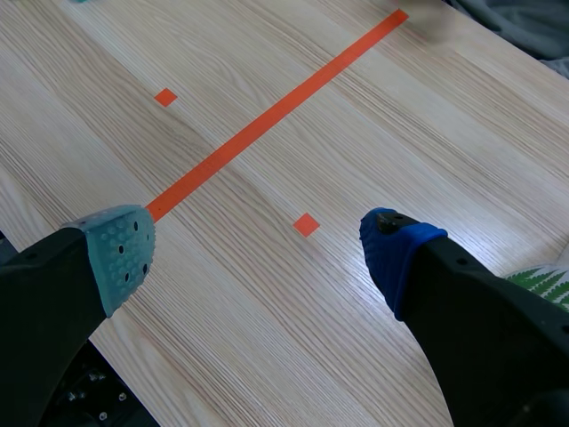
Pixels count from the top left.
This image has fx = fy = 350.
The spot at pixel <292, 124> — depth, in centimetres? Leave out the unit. 39.1
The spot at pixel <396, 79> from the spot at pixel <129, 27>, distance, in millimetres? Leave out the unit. 340
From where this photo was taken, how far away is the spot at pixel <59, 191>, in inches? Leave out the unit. 13.4
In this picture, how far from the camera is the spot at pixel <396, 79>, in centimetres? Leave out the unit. 42.8
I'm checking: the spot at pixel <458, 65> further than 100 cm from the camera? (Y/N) N.
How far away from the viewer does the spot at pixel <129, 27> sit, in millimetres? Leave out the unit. 430
